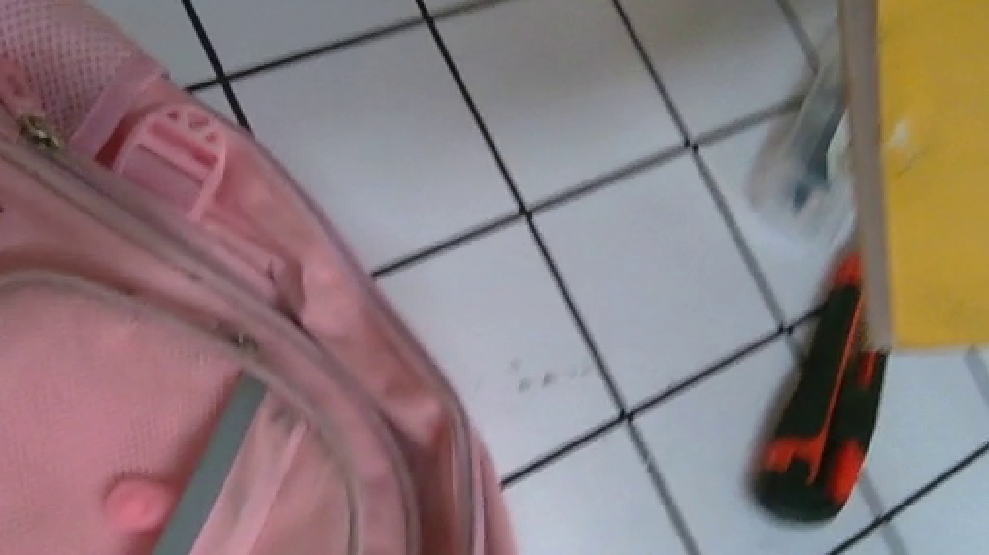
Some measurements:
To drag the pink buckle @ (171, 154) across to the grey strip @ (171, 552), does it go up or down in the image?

down

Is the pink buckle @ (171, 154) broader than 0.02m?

yes

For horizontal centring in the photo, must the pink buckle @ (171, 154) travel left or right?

right

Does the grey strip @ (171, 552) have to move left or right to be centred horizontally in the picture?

right

